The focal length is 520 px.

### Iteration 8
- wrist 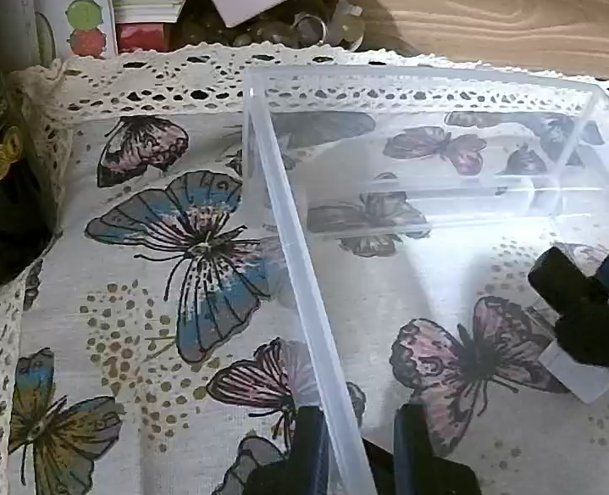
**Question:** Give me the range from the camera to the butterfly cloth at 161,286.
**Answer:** 20.6 centimeters.

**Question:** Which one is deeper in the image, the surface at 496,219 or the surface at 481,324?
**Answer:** The surface at 496,219.


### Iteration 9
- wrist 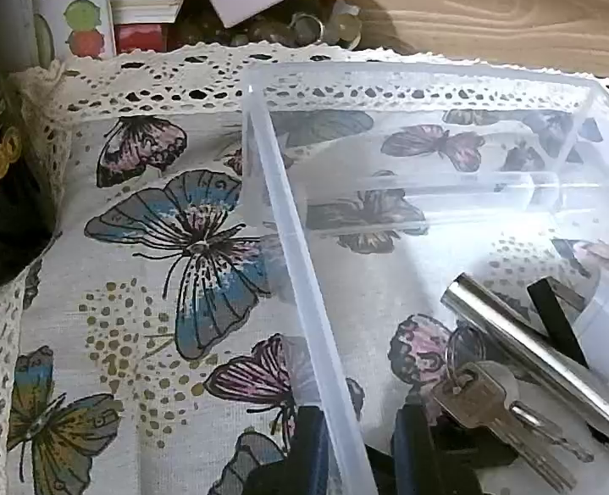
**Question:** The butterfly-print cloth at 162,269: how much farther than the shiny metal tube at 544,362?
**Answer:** 3.9 centimeters.

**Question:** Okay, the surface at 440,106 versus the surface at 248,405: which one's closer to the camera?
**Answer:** The surface at 248,405.

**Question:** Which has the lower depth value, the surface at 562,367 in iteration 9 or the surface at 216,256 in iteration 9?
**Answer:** The surface at 562,367 in iteration 9.

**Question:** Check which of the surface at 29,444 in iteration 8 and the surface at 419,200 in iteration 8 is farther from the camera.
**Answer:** The surface at 419,200 in iteration 8.

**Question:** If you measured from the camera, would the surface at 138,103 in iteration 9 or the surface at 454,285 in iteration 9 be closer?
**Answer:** The surface at 454,285 in iteration 9.

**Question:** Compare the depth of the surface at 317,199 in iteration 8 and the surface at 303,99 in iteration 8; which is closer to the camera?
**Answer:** The surface at 303,99 in iteration 8.

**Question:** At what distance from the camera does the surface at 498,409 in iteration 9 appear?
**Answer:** 16.3 centimeters.

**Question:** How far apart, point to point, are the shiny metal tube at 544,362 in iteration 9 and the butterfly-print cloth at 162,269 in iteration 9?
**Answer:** 15.5 centimeters.

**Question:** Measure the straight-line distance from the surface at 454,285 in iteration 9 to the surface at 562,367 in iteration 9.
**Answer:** 5.2 centimeters.

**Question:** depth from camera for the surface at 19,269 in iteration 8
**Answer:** 21.3 centimeters.

